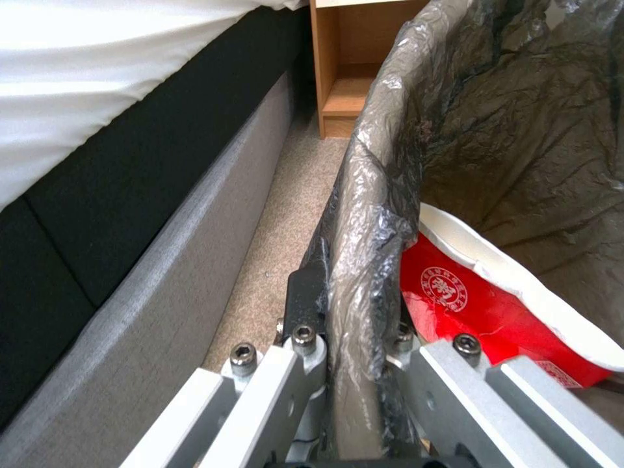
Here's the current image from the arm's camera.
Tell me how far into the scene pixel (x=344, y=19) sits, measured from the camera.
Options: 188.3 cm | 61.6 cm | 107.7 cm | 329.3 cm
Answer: 107.7 cm
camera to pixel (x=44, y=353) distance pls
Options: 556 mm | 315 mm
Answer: 315 mm
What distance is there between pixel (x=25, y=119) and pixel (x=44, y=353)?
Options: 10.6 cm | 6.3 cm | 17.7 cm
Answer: 17.7 cm
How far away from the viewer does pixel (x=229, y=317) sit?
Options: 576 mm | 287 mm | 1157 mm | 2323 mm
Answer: 576 mm
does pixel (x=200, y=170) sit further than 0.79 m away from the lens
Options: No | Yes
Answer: No
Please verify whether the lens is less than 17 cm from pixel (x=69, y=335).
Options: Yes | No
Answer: No
